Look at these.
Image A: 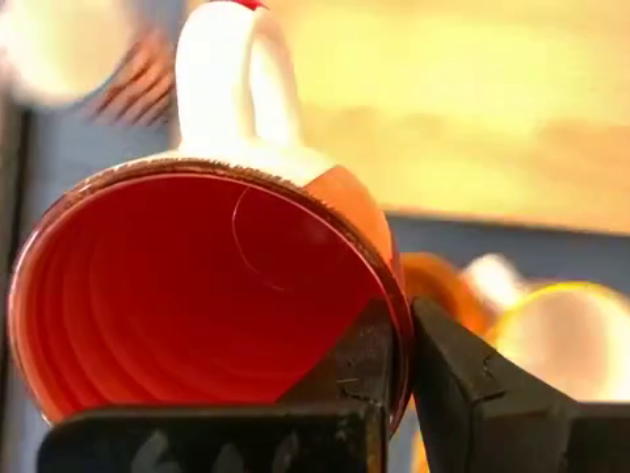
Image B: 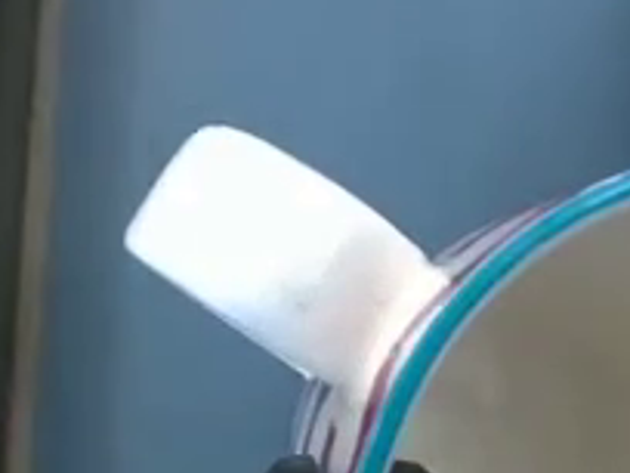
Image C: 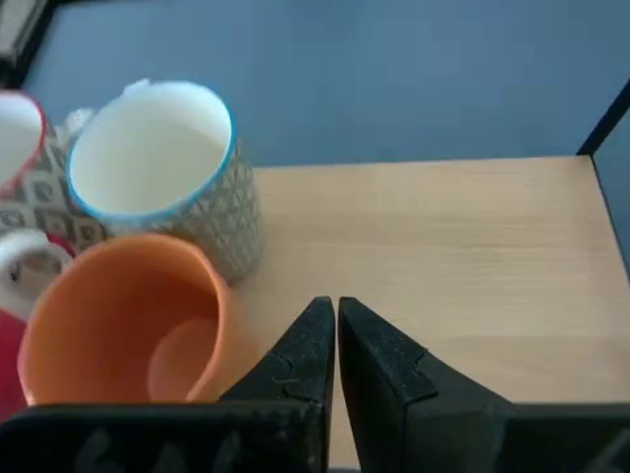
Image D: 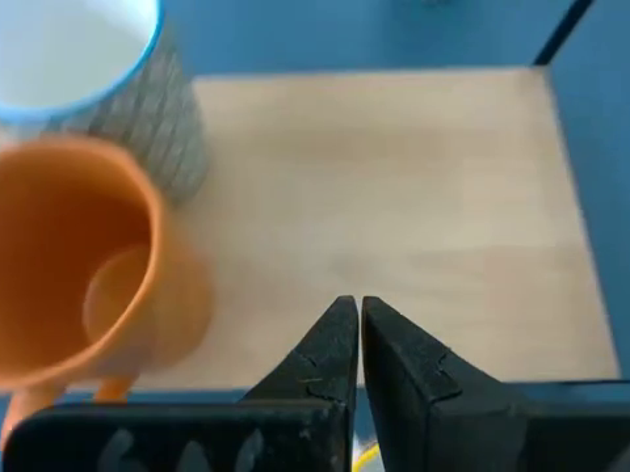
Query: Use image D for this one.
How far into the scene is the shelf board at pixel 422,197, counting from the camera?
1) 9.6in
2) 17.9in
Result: 1
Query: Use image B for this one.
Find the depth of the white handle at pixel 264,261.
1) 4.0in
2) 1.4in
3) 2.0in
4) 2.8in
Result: 1
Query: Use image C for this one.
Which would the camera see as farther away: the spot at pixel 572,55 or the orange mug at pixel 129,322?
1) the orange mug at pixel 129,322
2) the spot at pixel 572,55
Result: 2
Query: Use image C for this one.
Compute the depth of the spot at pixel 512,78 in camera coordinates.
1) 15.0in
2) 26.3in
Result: 1
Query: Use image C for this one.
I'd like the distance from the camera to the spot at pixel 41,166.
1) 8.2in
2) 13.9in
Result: 1
